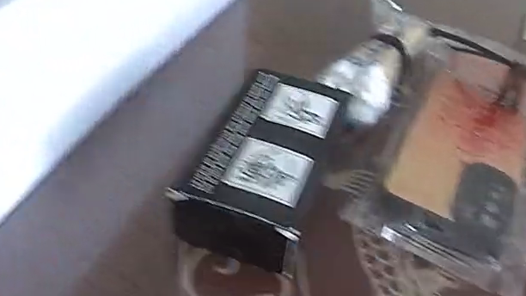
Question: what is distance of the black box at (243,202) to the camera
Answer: 21 cm

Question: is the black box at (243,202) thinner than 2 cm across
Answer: No

